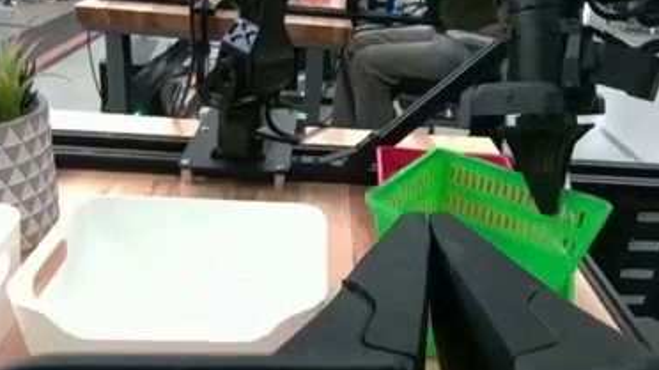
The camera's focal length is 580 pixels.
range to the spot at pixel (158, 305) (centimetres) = 48.5
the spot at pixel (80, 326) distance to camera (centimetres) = 45.3
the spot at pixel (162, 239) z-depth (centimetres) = 49.0
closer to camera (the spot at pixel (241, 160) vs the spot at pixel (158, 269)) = spot at pixel (158, 269)
